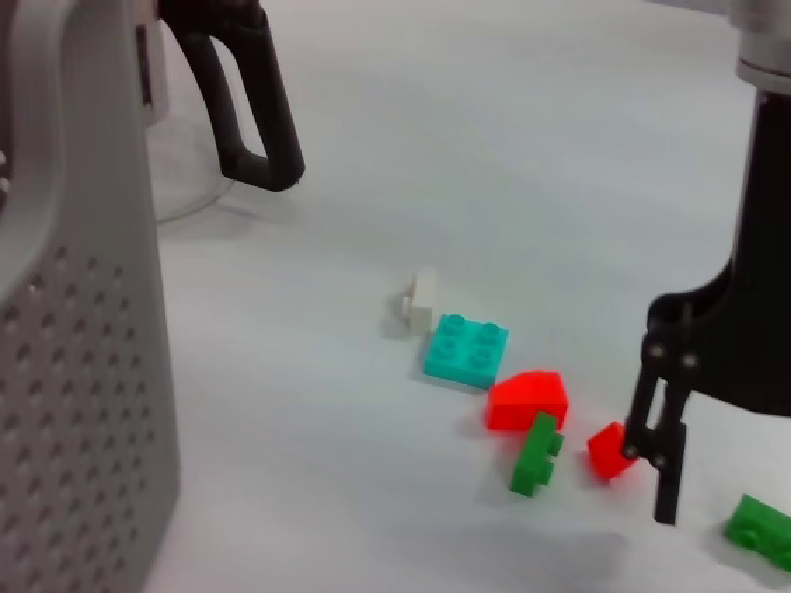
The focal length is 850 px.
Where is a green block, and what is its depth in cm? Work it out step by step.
Location: (774, 533)
Edge pixels: (763, 557), (785, 515)
Apparent size = √((785 - 763)² + (557 - 515)²) = 47 px
Actual size ≈ 1.7 cm
Distance from the camera = focal length · actual size / apparent size = 850 · 1.7 / 47 = 30.7 cm
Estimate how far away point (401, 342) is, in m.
0.376
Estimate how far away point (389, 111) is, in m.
0.523
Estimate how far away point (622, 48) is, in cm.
62.4
